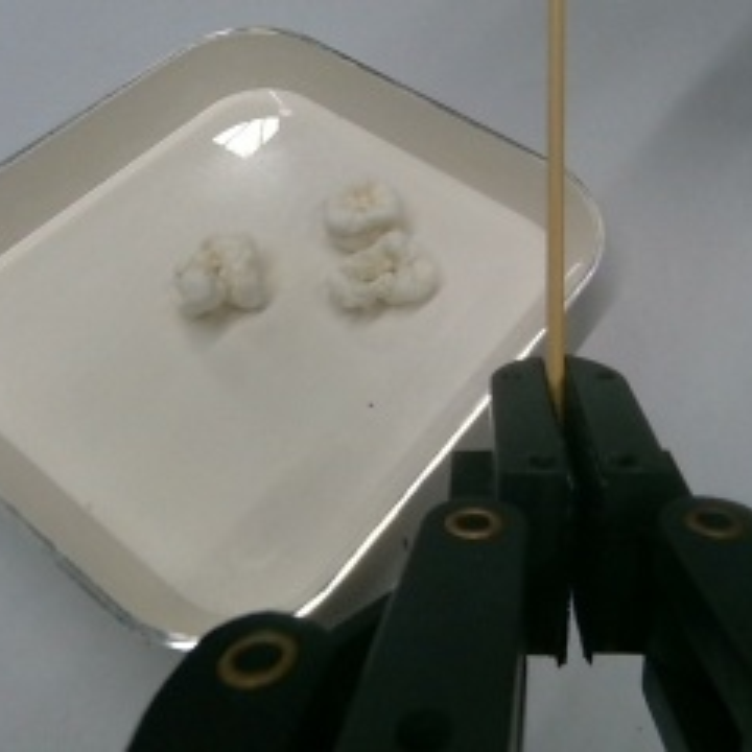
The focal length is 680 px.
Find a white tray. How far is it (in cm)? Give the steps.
Location: (208, 449)
Opposite edges: (19, 518), (418, 97)
Size in the image = √((418 − 19)² + (518 − 97)²) = 580 px
Real size ≈ 15.1 cm
Depth = focal length × real size ÷ size in the image = 680 × 15.1 ÷ 580 = 17.7 cm
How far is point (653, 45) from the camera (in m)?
0.25
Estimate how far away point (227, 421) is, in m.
0.17
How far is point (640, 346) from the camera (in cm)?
18.3
